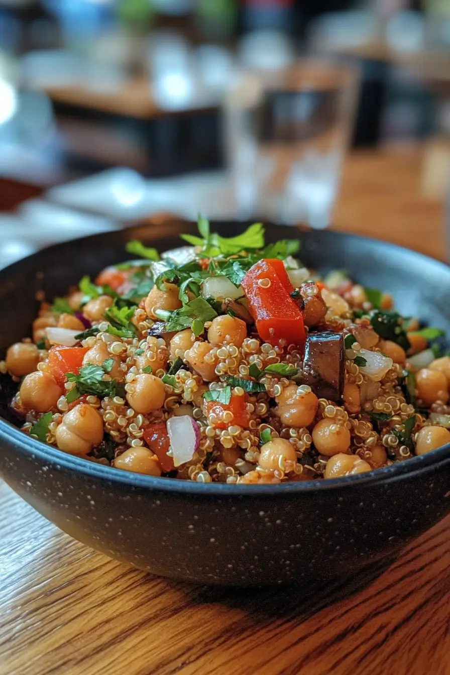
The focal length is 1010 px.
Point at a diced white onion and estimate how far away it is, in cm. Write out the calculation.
Location: (183, 438)
Opposite edges: (183, 415), (183, 463)
Apparent span = 463 - 415 = 48 px
True span ≈ 1.3 cm
Distance = focal length · true span / apparent span = 1010 · 1.3 / 48 = 27.4 cm
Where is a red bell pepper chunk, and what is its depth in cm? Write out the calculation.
Location: (273, 303)
Opposite edges: (257, 262), (289, 343)
Apparent span = √((289 - 257)² + (343 - 262)²) = 87 px
True span ≈ 2.5 cm
Distance = focal length · true span / apparent span = 1010 · 2.5 / 87 = 29.0 cm
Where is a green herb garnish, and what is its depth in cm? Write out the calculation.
Location: (245, 384)
Opposite edges: (225, 378), (265, 389)
Apparent span = √((265 - 225)² + (389 - 378)²) = 41 px
True span ≈ 1.1 cm
Distance = focal length · true span / apparent span = 1010 · 1.1 / 41 = 27.1 cm
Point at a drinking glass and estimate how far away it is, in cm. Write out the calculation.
Location: (289, 139)
Opposite edges: (271, 219), (309, 59)
Apparent span = √((309 - 271)² + (219 - 59)²) = 164 px
True span ≈ 8.8 cm
Distance = focal length · true span / apparent span = 1010 · 8.8 / 164 = 54.2 cm
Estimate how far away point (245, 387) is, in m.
0.28
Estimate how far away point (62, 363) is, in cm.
29.5
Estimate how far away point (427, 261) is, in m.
0.35
